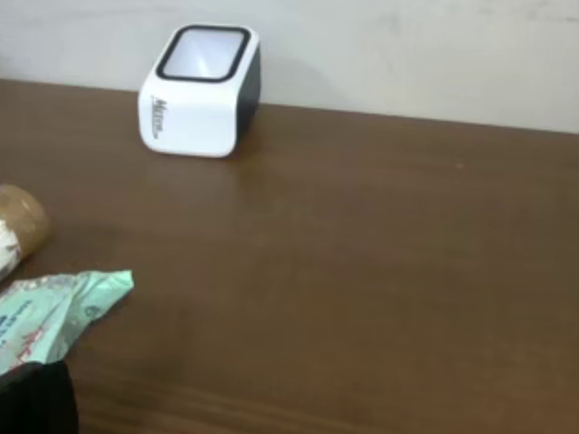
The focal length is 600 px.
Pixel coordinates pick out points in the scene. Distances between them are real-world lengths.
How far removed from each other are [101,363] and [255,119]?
0.341 metres

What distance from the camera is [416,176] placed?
0.510 m

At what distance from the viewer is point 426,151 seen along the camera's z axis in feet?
1.809

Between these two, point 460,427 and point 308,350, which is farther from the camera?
point 308,350

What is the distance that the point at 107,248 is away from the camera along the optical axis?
1.428 ft

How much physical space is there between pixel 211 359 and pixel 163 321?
46 mm

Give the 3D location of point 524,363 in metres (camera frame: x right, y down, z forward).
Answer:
(0.132, 0.082, 0.326)

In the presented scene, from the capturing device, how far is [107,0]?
64.8cm

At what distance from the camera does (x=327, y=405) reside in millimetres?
310

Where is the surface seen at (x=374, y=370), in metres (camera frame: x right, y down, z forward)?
(0.047, 0.084, 0.328)

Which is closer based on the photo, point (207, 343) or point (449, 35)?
point (207, 343)

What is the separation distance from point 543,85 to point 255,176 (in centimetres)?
29.8

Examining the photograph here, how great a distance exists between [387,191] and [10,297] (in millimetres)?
284

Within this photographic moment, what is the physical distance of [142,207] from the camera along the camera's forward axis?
480mm

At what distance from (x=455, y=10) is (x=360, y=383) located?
1.266 feet

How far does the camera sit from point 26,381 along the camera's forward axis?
0.093 m

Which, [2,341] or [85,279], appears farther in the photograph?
[85,279]

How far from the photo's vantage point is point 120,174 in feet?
1.733

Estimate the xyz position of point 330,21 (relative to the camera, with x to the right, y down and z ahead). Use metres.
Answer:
(0.042, -0.198, 0.590)

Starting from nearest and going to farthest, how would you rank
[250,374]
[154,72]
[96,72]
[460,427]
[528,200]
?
[460,427], [250,374], [528,200], [154,72], [96,72]

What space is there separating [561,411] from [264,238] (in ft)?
0.746

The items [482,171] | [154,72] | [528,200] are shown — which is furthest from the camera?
[154,72]

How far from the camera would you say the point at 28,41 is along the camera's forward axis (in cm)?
70.4
